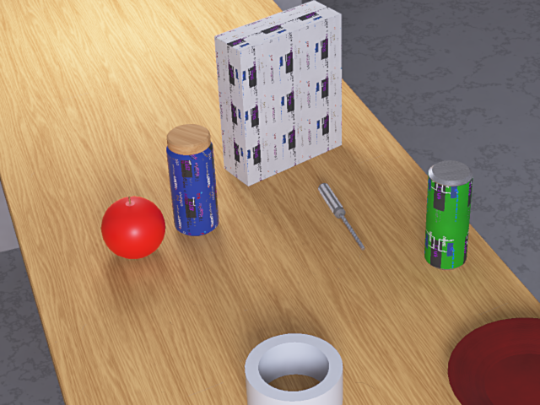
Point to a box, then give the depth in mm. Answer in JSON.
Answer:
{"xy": [280, 90], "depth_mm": 1512}

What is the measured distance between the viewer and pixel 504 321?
1.271 m

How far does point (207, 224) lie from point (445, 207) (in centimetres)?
31.9

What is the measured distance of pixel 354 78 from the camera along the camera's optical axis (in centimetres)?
327.0

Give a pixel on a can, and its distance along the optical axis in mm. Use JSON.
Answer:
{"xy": [448, 214], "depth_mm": 1334}

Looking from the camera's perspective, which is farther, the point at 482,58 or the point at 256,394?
the point at 482,58

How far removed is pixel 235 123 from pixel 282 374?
41.3cm

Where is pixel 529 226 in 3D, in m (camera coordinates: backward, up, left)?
(-2.639, -0.057, -0.617)

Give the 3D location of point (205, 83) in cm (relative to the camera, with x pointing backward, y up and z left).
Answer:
(-180.8, 19.3, 10.5)

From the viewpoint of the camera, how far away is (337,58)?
61.05 inches

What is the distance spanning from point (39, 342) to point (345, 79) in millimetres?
1325

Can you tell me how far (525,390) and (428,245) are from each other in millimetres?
244

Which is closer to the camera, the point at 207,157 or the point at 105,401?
the point at 105,401

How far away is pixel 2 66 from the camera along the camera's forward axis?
6.196ft

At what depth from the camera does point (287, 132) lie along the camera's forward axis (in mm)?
1557

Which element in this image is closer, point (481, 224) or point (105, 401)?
point (105, 401)

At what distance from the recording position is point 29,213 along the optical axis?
152.6 cm

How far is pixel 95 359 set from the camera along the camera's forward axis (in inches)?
50.36

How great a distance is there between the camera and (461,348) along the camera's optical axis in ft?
4.070
